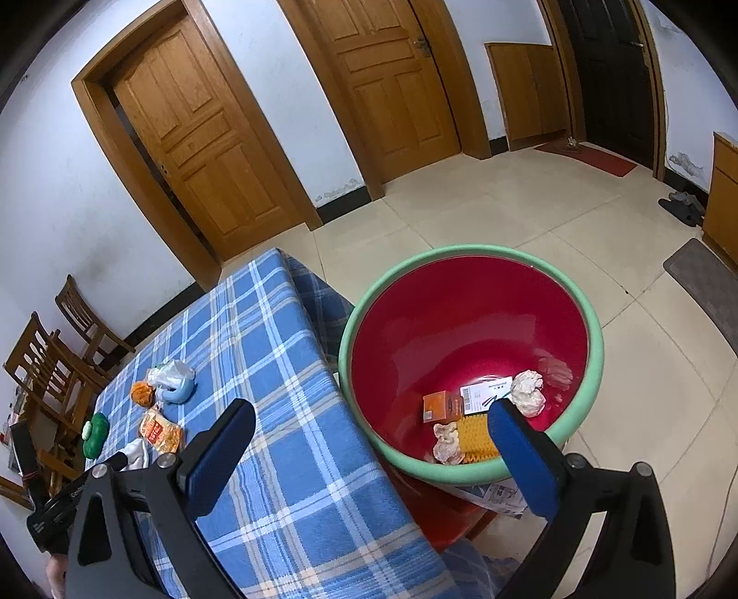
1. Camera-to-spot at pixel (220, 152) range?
1.44 metres.
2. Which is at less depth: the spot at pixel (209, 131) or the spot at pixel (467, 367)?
The spot at pixel (467, 367).
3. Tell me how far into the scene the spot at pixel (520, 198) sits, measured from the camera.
1.25 metres.
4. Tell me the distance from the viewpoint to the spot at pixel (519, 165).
1.49 metres.
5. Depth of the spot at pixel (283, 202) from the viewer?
1.78 metres.
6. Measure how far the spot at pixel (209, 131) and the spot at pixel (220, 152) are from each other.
0.18 metres.
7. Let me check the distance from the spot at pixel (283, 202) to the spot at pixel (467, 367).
1.78 metres.
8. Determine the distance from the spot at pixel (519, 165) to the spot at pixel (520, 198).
0.50 metres.
